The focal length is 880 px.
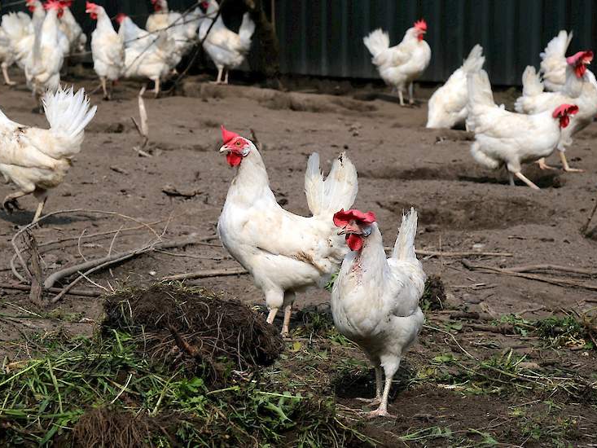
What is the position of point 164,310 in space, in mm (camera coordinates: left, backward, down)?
(731, -4853, 475)

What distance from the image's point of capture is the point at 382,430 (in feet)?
14.2

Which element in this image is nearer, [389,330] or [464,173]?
[389,330]

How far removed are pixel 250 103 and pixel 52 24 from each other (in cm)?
335

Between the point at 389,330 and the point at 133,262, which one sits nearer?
the point at 389,330

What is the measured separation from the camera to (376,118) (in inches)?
547

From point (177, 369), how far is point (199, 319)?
64 cm

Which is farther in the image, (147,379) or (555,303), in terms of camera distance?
(555,303)

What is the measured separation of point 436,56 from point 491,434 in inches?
467

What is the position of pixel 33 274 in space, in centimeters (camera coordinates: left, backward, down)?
(181, -609, 34)

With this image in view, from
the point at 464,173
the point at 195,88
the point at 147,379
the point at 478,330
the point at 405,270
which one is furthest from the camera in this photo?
the point at 195,88

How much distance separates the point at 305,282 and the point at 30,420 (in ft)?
7.68

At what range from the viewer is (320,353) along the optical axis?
18.2ft

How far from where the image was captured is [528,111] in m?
11.4

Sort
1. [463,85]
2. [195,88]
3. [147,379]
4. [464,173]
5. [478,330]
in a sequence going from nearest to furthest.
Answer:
[147,379]
[478,330]
[464,173]
[463,85]
[195,88]

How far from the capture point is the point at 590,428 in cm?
445

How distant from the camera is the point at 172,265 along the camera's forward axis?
277 inches

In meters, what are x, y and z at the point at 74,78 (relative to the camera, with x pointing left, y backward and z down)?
(4.36, -17.32, -2.83)

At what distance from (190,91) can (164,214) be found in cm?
767

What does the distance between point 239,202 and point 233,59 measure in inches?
433

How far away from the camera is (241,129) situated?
12453mm

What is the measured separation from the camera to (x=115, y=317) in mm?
4893

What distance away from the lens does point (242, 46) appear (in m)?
16.4
